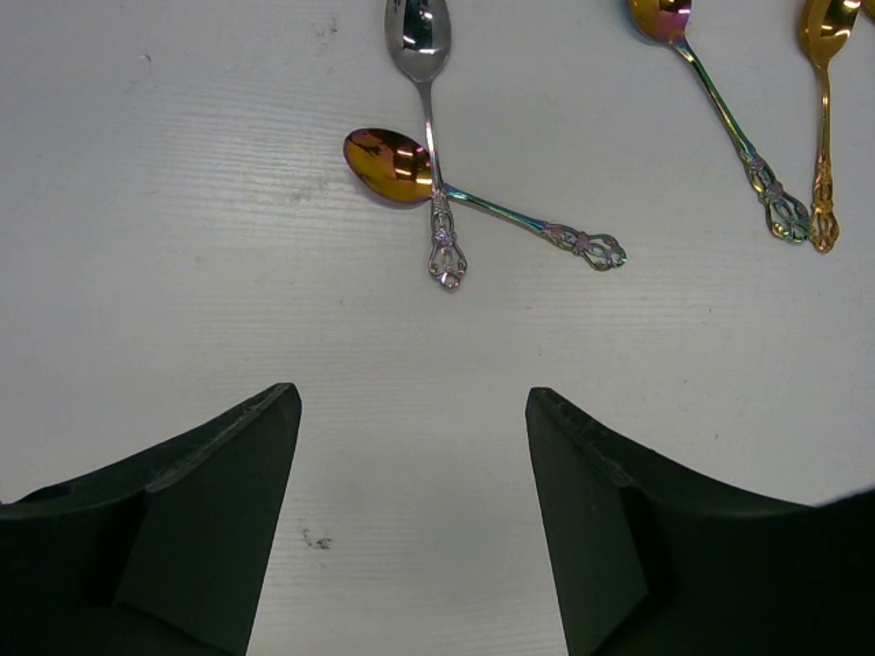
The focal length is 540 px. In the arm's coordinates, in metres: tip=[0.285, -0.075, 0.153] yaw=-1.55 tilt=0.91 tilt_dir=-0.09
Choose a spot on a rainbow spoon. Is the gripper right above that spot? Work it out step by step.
Rainbow spoon: pixel (387, 166)
Spot straight below the gripper: (385, 371)
Error right in the picture: about -0.001 m
Error up in the picture: about 0.104 m
Picture right, in the arm's axes = (cos(yaw), sin(yaw)) = (cos(-1.55), sin(-1.55)) = (0.021, -1.000)
Picture up, in the arm's axes = (-sin(yaw), cos(yaw)) = (1.000, 0.021)
Move = error right * picture right + error up * picture up = -0.001 * (0.021, -1.000) + 0.104 * (1.000, 0.021) = (0.104, 0.003) m
Target = tip + move = (0.285, -0.075) + (0.104, 0.003) = (0.389, -0.072) m
Length of the move = sqrt(0.104^2 + 0.003^2) = 0.104 m
Lined up (within 0.02 m)? 0.104 >= 0.02, so no
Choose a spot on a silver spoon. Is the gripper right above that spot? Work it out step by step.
Silver spoon: pixel (416, 30)
Spot straight below the gripper: (385, 371)
Error right in the picture: about 0.013 m
Error up in the picture: about 0.173 m
Picture right, in the arm's axes = (cos(yaw), sin(yaw)) = (cos(-1.55), sin(-1.55)) = (0.021, -1.000)
Picture up, in the arm's axes = (-sin(yaw), cos(yaw)) = (1.000, 0.021)
Move = error right * picture right + error up * picture up = 0.013 * (0.021, -1.000) + 0.173 * (1.000, 0.021) = (0.173, -0.009) m
Target = tip + move = (0.285, -0.075) + (0.173, -0.009) = (0.458, -0.084) m
Length of the move = sqrt(0.173^2 + (-0.009)^2) = 0.173 m
Lined up (within 0.02 m)? 0.173 >= 0.02, so no
